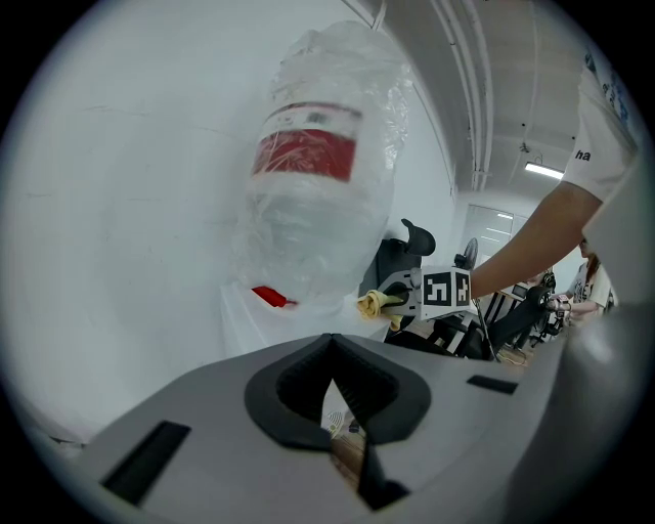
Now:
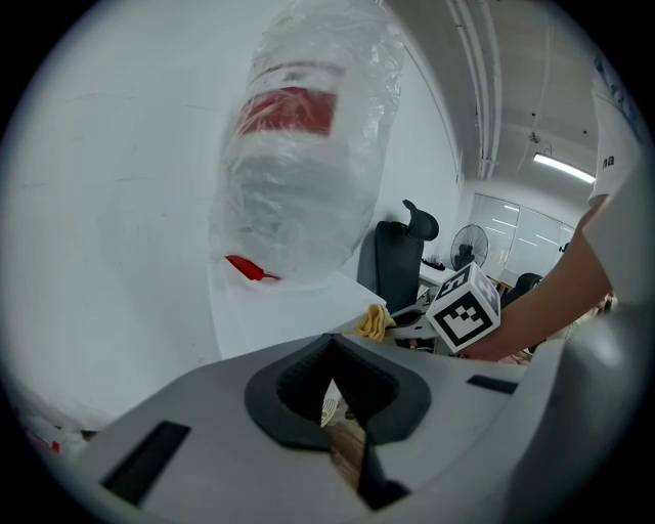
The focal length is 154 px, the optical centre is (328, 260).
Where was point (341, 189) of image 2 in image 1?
[359, 228]
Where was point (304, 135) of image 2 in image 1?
[328, 179]
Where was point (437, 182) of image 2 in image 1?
[432, 197]
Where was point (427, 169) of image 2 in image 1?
[422, 185]
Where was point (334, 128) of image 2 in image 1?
[353, 173]
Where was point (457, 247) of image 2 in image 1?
[453, 258]
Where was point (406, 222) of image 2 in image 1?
[405, 239]
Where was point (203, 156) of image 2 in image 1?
[216, 180]
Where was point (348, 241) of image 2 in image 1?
[363, 270]
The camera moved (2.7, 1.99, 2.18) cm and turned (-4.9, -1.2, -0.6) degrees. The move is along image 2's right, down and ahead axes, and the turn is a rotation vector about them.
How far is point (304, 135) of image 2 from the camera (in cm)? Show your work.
In image 1: (328, 179)
Lens distortion: too large to triangulate
Depth ≈ 12.1 cm
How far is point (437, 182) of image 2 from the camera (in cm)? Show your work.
In image 1: (432, 197)
Lens distortion: too large to triangulate
Depth ≈ 111.0 cm
